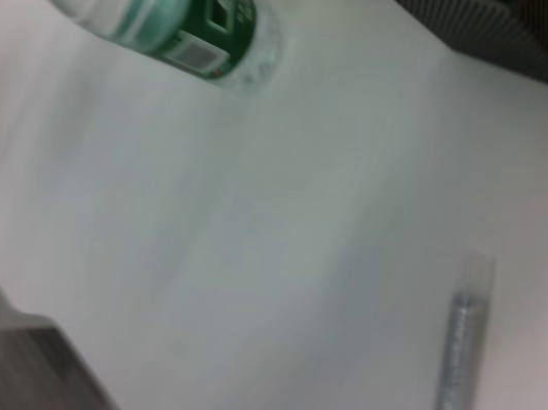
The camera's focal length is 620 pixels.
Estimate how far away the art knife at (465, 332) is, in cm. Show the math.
Real size ≈ 1.6 cm
Edge pixels: (447, 330), (484, 336)
Apparent size = √((484 - 447)² + (336 - 330)²) = 37 px
Depth = focal length × real size / apparent size = 620 × 1.6 / 37 = 26.8 cm
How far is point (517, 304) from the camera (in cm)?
27.1
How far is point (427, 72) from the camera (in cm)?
32.1
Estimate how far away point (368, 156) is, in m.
0.330
